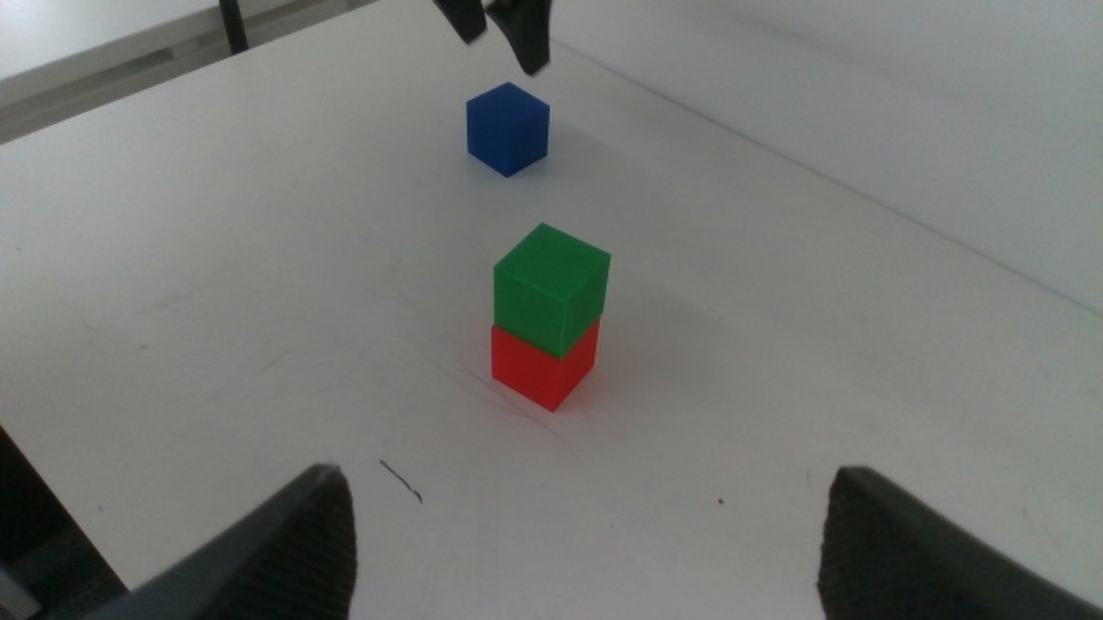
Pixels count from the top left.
I'm about to grab the blue cube at column 507, row 112. How wide is it (cm)? Leave out the unit.

7.0

distance from camera to the blue cube at column 507, row 112 (cm)? Leave out the unit.

67.5

Let me know the depth of the green cube at column 554, row 269. Use cm. Leave out the unit.

45.2

how far away is the green cube at column 554, row 269 from the blue cube at column 507, row 112
Use cm. Leave out the unit.

26.9

